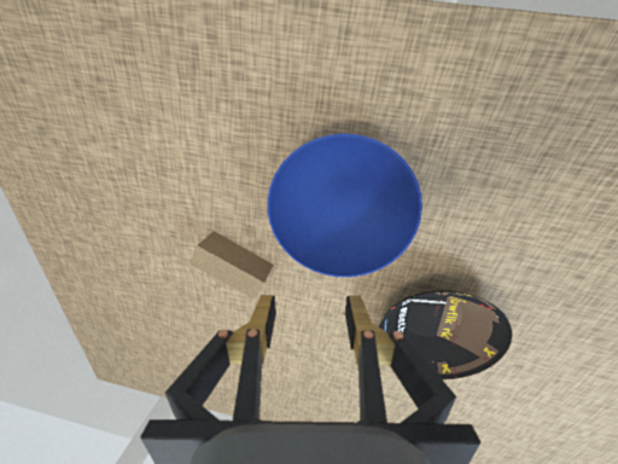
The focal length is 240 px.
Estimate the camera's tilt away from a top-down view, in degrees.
29 deg
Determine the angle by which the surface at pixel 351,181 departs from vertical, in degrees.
89 deg
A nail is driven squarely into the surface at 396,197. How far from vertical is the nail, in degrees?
42 deg
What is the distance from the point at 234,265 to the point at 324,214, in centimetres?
15.2 centimeters
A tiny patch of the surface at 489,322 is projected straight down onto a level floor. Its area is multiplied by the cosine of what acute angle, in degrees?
45 deg
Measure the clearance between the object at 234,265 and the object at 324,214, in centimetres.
6.8 centimeters
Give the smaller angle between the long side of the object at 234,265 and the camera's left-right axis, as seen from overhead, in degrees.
30 deg
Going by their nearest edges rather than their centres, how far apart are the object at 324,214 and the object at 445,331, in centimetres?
6.3 centimeters
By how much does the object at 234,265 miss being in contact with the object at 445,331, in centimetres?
18.1 centimeters
